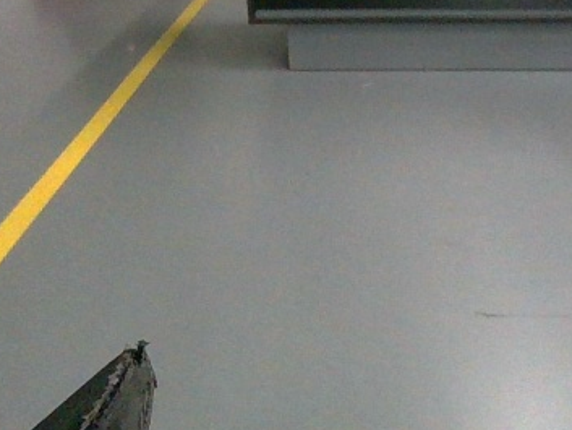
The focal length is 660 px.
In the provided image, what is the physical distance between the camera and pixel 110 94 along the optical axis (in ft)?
5.852

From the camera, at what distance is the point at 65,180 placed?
137.2 cm

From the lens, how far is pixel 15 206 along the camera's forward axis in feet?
4.254

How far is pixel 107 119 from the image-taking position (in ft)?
5.384

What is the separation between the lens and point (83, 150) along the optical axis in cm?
149.8

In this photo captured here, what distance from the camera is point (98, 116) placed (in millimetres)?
1664
